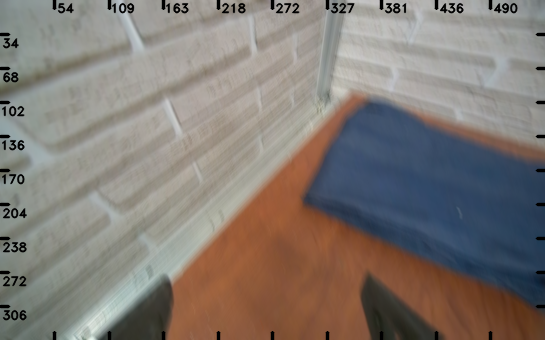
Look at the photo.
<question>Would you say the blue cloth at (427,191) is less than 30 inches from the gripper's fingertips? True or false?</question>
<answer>True</answer>
